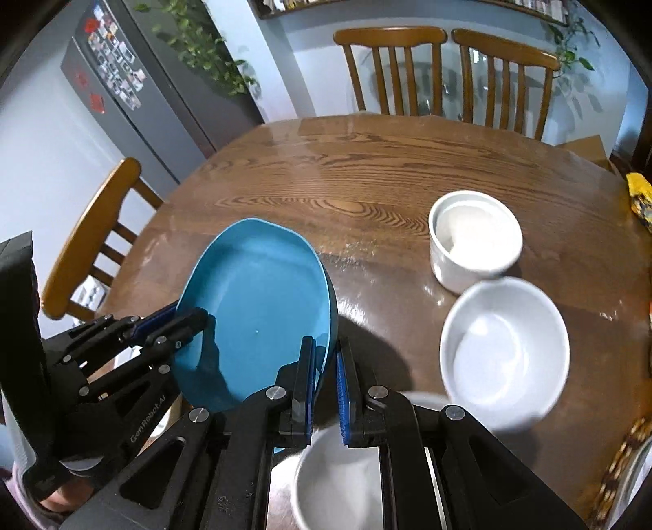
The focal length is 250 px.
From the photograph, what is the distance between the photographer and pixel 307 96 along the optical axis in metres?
1.146

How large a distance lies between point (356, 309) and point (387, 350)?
0.050 meters

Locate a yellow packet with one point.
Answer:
(640,200)

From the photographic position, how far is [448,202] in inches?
7.75

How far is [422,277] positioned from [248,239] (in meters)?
0.166

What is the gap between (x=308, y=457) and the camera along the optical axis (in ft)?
0.451

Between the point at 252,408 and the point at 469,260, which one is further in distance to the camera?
the point at 469,260

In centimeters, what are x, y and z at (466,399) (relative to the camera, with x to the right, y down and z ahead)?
(12.1, 10.2, 17.1)

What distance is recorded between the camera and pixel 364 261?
0.262 metres

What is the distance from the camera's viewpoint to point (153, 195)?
1.746 feet

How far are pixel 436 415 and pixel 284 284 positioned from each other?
118 mm

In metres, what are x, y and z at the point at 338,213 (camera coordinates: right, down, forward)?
(0.019, -0.081, 0.303)

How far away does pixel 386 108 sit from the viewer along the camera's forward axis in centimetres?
89.1

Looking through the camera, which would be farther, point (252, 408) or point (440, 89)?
point (440, 89)

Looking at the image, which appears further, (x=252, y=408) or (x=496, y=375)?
(x=496, y=375)

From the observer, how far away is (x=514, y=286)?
0.158 metres

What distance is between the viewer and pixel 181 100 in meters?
0.778

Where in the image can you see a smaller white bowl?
(475, 241)

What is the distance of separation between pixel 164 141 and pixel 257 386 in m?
1.388
